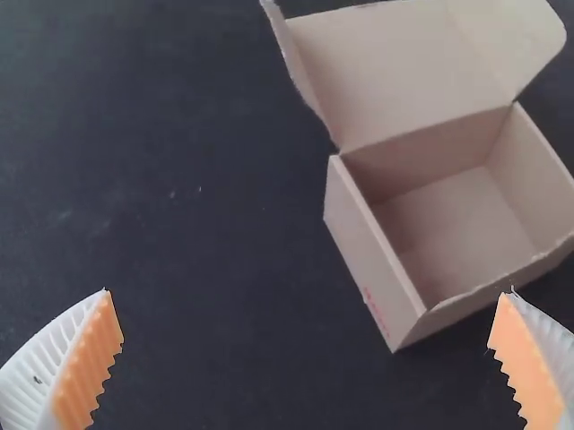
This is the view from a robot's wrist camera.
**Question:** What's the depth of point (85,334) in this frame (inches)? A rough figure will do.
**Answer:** 4

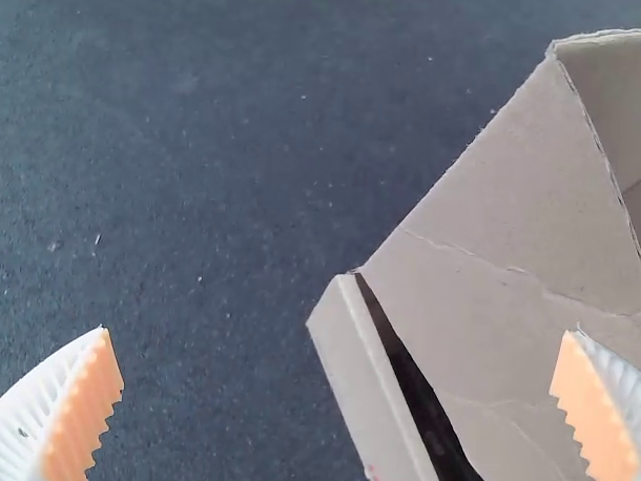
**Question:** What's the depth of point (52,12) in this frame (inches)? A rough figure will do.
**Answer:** 12

